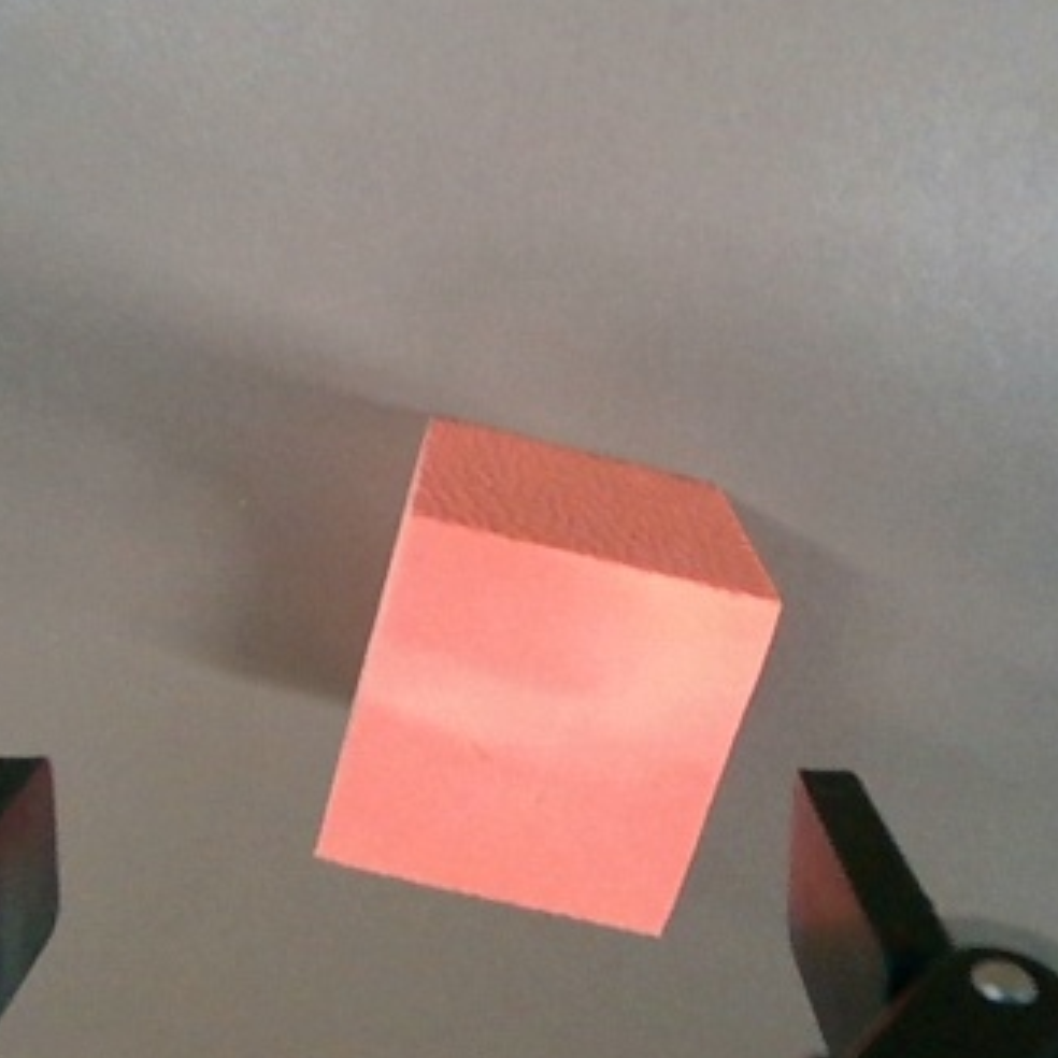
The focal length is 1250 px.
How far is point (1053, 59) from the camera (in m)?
0.234
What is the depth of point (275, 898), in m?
0.269
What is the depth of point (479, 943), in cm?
27.2
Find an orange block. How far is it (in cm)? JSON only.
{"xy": [582, 604], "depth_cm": 19.3}
